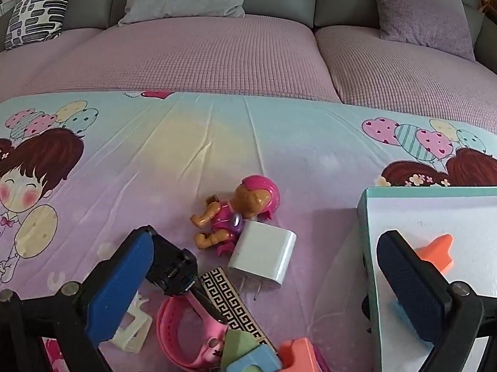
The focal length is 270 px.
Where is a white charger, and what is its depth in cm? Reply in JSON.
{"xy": [260, 258], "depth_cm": 18.2}
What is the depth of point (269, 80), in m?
0.450
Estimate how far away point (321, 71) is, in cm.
51.6
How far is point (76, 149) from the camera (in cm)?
27.5
